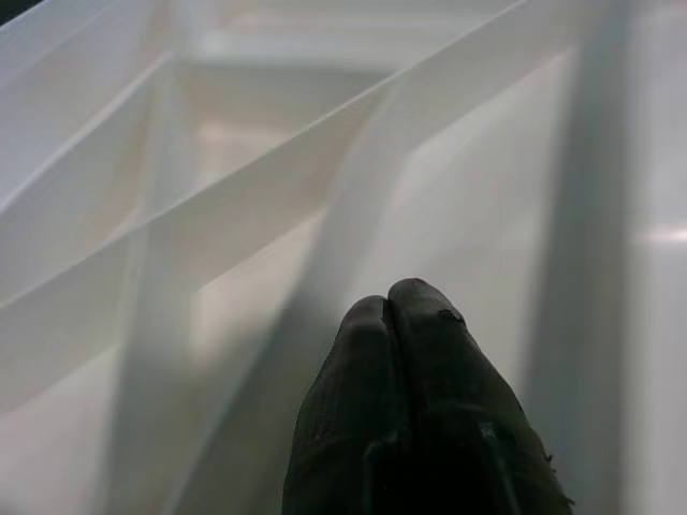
Estimate the camera's range to point (331, 431). [millimetres] That's 59 mm.
Between point (461, 124) and point (473, 370), what's closest to the camera? point (473, 370)
What's the range from the camera to point (346, 405) (millimetres)? Somewhere near 61 mm.
